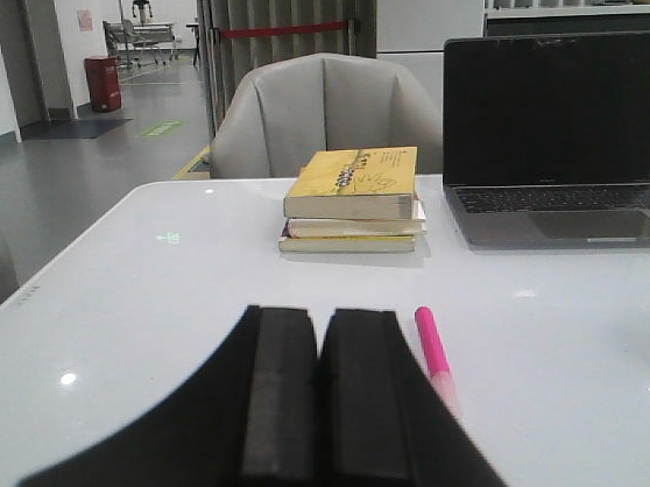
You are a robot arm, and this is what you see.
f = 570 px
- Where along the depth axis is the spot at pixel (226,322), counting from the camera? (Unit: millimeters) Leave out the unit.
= 521
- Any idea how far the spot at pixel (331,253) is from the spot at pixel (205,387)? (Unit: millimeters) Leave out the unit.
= 561
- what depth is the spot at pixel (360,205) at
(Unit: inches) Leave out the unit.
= 24.9
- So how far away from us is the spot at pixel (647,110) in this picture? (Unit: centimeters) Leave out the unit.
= 79.3
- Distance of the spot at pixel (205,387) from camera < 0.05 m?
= no
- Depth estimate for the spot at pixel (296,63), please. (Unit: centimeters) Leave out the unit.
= 118.4
